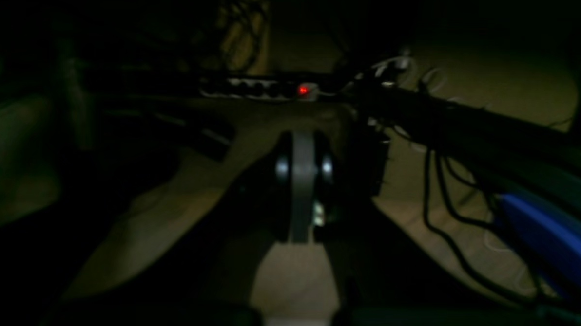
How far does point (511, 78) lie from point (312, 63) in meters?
0.551

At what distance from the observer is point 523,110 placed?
736 mm

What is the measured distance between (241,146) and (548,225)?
633 millimetres

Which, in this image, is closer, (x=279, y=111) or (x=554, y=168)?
(x=554, y=168)

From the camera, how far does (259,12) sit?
24.72 inches

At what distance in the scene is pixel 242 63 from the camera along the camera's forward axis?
0.666m

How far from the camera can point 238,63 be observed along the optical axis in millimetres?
666

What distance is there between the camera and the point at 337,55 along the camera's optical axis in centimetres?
65.9

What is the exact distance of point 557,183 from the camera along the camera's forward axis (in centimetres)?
21.2

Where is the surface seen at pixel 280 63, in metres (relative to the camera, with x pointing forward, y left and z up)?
(0.667, 0.026, 0.250)

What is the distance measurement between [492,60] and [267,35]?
59.7cm

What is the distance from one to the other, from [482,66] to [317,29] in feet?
1.517

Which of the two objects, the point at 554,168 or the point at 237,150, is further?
the point at 237,150

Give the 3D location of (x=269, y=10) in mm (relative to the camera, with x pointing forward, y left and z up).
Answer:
(626, 49, 361)

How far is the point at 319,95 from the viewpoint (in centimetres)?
63.0

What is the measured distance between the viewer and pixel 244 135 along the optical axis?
2.359 ft

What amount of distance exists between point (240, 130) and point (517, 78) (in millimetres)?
772

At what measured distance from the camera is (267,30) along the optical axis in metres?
0.642

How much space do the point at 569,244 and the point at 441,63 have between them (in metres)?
0.630

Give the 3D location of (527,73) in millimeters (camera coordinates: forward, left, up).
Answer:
(701, -648, 246)

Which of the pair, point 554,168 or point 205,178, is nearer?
point 554,168
